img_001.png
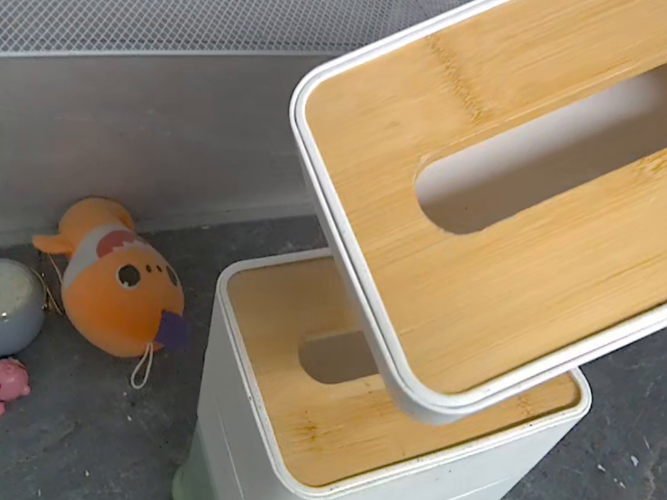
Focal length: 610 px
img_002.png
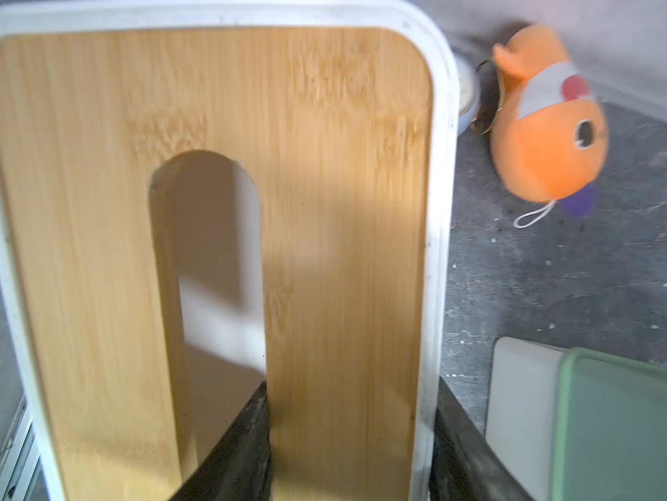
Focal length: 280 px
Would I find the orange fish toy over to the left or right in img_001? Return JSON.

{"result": "left"}

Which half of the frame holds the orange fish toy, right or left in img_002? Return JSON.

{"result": "right"}

